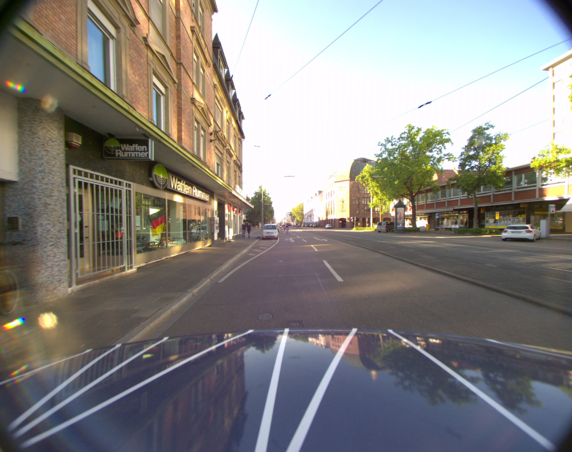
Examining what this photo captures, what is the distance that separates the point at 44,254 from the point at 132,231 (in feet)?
7.85

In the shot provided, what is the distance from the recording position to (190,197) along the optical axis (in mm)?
9528

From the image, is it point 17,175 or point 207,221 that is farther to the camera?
point 207,221

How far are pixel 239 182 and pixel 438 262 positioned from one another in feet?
70.9

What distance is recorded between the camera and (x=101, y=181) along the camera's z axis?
4936 mm

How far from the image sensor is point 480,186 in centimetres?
2900

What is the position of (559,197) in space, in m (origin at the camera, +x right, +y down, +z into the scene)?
(28.05, -3.13, 20.72)

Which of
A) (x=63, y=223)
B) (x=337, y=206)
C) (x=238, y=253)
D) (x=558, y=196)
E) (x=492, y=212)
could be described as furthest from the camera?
(x=337, y=206)

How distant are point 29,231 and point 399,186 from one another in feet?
119

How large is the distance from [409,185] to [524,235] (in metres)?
19.3

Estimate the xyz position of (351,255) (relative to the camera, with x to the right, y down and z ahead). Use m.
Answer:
(3.16, 1.33, 9.82)

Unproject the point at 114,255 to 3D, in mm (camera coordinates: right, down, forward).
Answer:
(-5328, 824, 6194)

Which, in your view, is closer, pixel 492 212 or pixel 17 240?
pixel 17 240

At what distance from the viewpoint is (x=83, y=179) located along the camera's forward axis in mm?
4546

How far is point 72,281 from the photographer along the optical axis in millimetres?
4242

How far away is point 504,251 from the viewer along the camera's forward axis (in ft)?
32.8

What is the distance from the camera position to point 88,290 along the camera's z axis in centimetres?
458

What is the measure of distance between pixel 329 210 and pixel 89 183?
77.5 metres

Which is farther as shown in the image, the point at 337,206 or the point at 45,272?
the point at 337,206

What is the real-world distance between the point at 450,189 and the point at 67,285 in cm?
4347

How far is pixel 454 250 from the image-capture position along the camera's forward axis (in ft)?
33.3

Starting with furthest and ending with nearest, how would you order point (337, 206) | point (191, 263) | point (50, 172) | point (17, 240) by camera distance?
point (337, 206) → point (191, 263) → point (50, 172) → point (17, 240)

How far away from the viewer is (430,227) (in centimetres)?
3962
